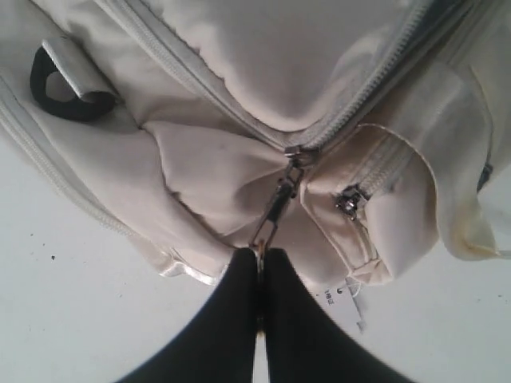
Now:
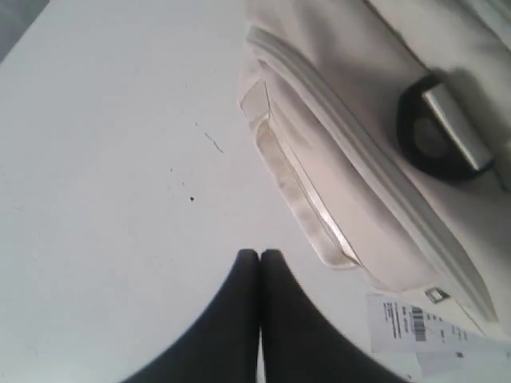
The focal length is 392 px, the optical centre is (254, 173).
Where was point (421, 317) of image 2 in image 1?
hidden
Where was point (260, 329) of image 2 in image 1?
on the gripper
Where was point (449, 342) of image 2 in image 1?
hidden
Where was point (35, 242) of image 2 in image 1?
out of view
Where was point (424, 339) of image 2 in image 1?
hidden
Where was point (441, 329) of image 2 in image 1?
hidden
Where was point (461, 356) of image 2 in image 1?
hidden
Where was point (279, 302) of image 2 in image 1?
on the gripper
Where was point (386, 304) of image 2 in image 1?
hidden
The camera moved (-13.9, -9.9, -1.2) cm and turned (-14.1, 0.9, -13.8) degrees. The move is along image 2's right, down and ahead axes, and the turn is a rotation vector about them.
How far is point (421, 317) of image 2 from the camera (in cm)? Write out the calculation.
Match in image 1: hidden, so can't triangulate
Estimated depth ≈ 33.8 cm
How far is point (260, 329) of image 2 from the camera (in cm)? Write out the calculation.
Match in image 1: it moves with the camera, so can't triangulate
Estimated depth ≈ 9.4 cm
